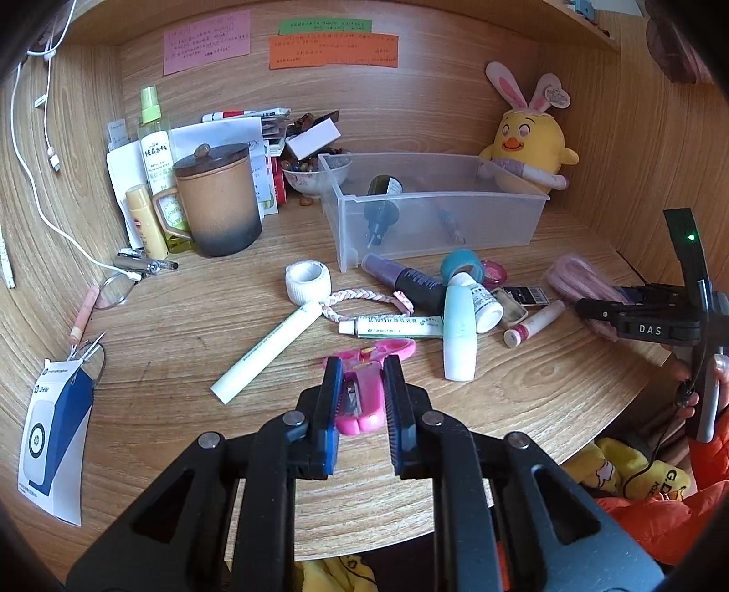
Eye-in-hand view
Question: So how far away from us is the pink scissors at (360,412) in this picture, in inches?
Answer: Maybe 4.1 inches.

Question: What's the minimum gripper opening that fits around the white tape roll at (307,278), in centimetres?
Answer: Around 3.8 centimetres, I'd say.

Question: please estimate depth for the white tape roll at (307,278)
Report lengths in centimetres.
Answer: Its depth is about 24.2 centimetres.

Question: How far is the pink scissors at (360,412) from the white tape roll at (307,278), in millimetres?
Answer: That's roughly 158 millimetres.

